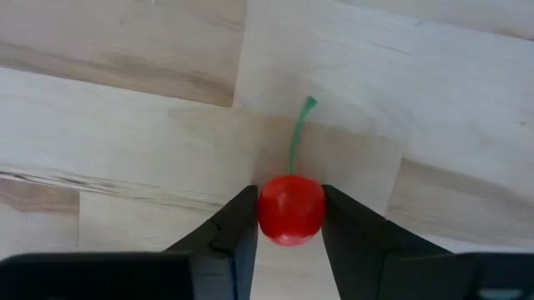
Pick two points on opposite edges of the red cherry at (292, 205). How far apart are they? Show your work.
True size ≈ 2.4 cm
Edges: (292, 175), (292, 245)
Size in pixels = 245 − 175 = 70 px
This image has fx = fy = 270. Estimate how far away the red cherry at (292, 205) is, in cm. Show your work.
Distance from the camera = focal length × true size / size in pixels = 270 × 2.4 / 70 = 9.3 cm
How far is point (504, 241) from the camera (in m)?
0.12
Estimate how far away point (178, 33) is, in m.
0.10
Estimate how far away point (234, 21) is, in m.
0.10
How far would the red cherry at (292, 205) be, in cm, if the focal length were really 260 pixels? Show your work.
Distance from the camera = focal length × true size / size in pixels = 260 × 2.4 / 70 = 8.9 cm
